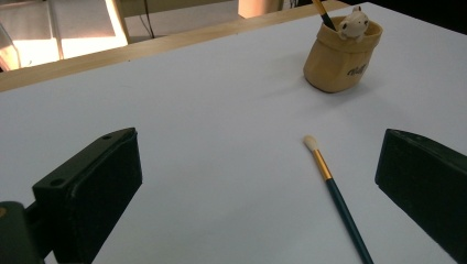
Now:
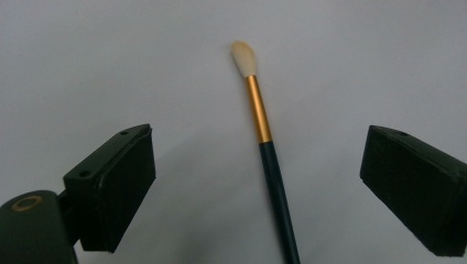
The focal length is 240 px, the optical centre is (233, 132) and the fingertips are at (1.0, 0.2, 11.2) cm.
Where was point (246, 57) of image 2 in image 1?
[311, 142]
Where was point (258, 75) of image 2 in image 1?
[319, 149]
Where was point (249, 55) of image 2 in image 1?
[313, 140]
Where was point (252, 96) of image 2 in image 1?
[318, 158]
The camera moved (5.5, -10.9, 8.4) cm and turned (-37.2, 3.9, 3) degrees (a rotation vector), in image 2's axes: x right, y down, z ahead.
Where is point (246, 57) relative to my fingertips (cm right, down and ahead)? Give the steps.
Same point in image 1: (311, 142)
Lens distortion: small
Corrected for the turn = (311, 142) rotated by (37.2, -3.9, -3) degrees = (304, -38)
Shift in y = -38 − 57 = -95 px
Pixels from centre = -38 − 132 = -170 px
Depth = (focal length × move down − pixels from centre × move ahead) ÷ shift = (240 × (-10.9) − (-170) × 8.4) ÷ (-95) = (-2616 − (-1428)) ÷ (-95) = -1188 ÷ (-95) = 12.5 cm
Right of the camera = (x − centre x) × depth ÷ focal length = (246 − 233) × 12.5 ÷ 240 = 0.7 cm
Down from the camera = (y − centre y) × depth ÷ focal length = (57 − 132) × 12.5 ÷ 240 = -3.9 cm
From the fingertips = (right, down, depth) − fingertips = (0.7, -3.9, 12.5) − (1.0, 0.2, 11.2) = (-0.3, -4.1, 1.3) cm
Would the fingertips close on that exact spot? no
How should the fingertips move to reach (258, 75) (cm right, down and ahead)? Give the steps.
Same point in image 1: (319, 149)
Lens distortion: small
Corrected for the turn = (319, 149) rotated by (37.2, -3.9, -3) degrees = (311, -28)
Shift in y = -28 − 75 = -103 px
Pixels from centre = -28 − 132 = -160 px
Depth = (focal length × move down − pixels from centre × move ahead) ÷ shift = (240 × (-10.9) − (-160) × 8.4) ÷ (-103) = (-2616 − (-1344)) ÷ (-103) = -1272 ÷ (-103) = 12.3 cm
Right of the camera = (x − centre x) × depth ÷ focal length = (258 − 233) × 12.3 ÷ 240 = 1.3 cm
Down from the camera = (y − centre y) × depth ÷ focal length = (75 − 132) × 12.3 ÷ 240 = -2.9 cm
From the fingertips = (right, down, depth) − fingertips = (1.3, -2.9, 12.3) − (1.0, 0.2, 11.2) = (0.3, -3.1, 1.1) cm
Would the fingertips close on that exact spot? no
